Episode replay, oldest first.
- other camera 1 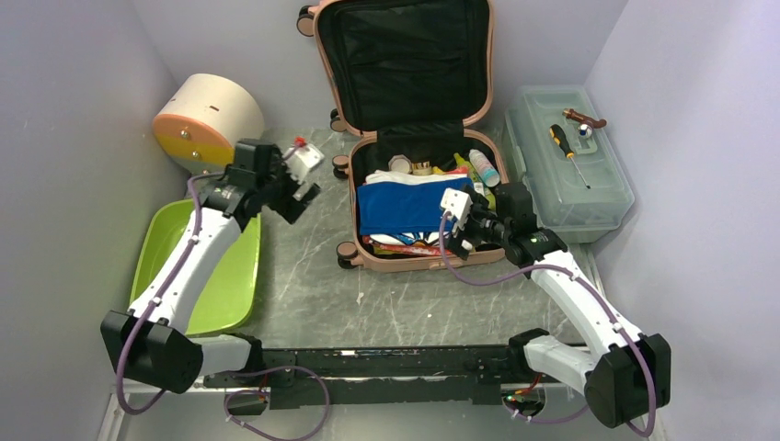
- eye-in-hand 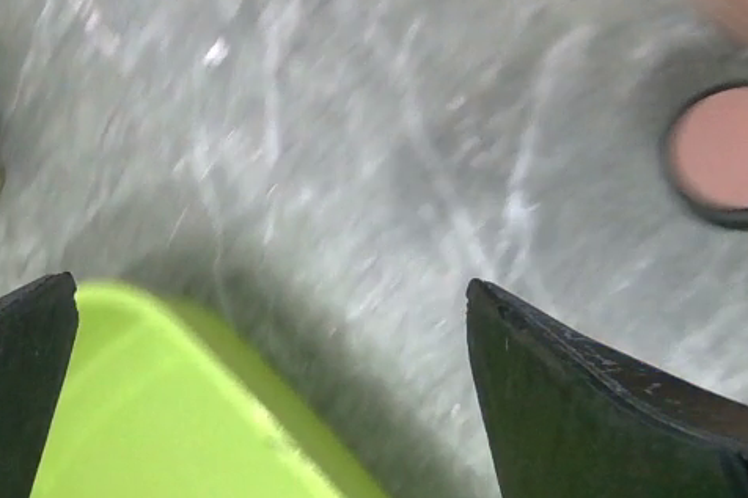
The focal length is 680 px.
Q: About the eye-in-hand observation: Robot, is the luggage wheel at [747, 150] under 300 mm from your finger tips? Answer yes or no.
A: yes
